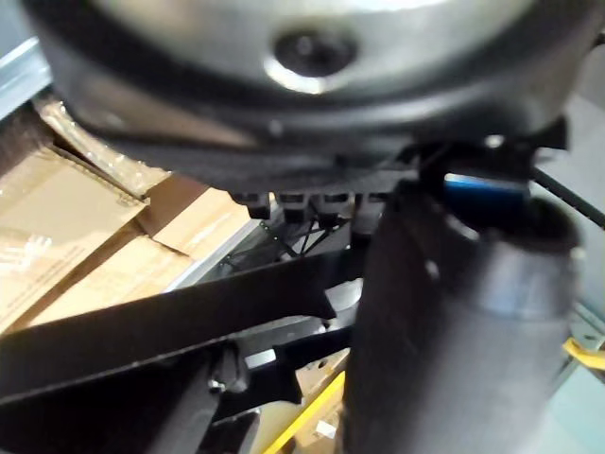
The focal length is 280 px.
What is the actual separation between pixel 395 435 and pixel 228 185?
66 millimetres

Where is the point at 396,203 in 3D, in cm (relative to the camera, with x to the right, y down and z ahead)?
(1.7, -0.8, 5.9)

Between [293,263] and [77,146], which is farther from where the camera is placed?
[77,146]

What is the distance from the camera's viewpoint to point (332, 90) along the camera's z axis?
0.143 feet

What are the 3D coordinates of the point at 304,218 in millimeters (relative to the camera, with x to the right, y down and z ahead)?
(-4, -9, 110)

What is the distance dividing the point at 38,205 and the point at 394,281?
0.370m

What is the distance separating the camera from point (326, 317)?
0.384ft

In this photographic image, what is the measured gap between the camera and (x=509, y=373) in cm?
4.9

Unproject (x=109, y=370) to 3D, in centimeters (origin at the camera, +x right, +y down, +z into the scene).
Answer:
(-7.3, 4.5, 10.0)

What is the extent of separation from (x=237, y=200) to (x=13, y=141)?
0.902ft

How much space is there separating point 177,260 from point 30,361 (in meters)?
0.457

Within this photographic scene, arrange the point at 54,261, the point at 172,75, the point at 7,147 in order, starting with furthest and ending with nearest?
the point at 54,261
the point at 7,147
the point at 172,75

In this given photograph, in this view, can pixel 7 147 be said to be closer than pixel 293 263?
No

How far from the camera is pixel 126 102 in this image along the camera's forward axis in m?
0.043

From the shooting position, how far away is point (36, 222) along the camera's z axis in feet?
0.954

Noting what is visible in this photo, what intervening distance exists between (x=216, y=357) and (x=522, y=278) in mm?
101

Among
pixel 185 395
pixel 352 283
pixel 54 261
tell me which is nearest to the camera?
pixel 185 395

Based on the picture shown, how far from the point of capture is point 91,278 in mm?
398

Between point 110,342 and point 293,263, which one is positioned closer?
point 110,342

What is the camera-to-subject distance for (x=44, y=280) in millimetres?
349

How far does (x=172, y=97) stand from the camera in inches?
1.71

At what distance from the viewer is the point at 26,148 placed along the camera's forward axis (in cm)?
24.1

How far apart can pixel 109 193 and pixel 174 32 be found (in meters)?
0.366
